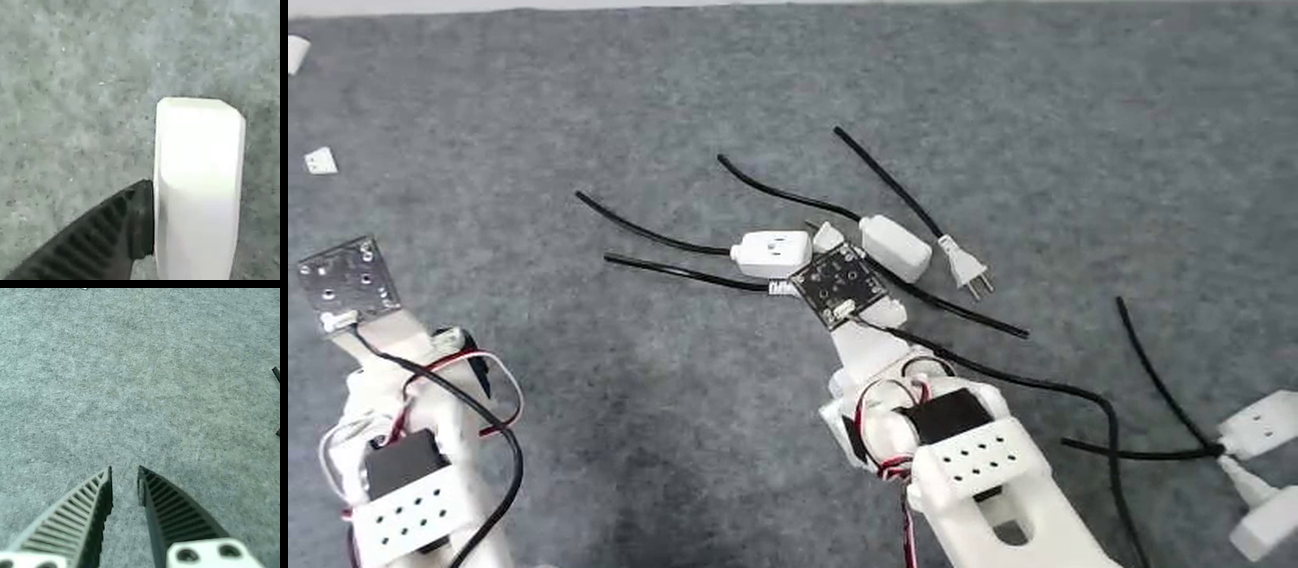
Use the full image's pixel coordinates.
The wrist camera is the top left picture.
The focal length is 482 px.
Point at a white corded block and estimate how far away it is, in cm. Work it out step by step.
Position in the image: (198, 186)
Edge pixels: (153, 200), (239, 204)
Apparent span = √((239 − 153)² + (204 − 200)²) = 86 px
True span ≈ 2.2 cm
Distance from the camera = focal length × true span / apparent span = 482 × 2.2 / 86 = 12.3 cm
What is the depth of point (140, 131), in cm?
15.1
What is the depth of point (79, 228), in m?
0.106
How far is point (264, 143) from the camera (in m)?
0.155
